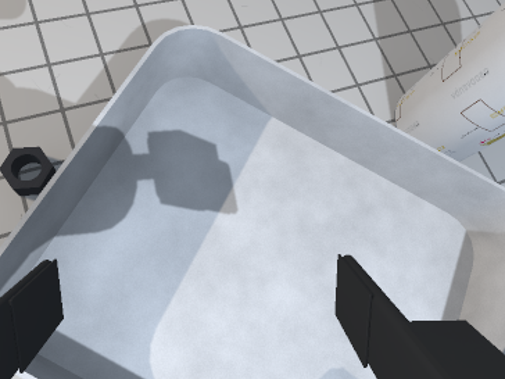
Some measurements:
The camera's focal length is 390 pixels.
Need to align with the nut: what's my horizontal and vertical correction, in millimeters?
112 millimeters left; 33 millimeters up
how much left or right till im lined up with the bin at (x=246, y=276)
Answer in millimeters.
24 millimeters right
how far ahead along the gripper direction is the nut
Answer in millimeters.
102 millimeters
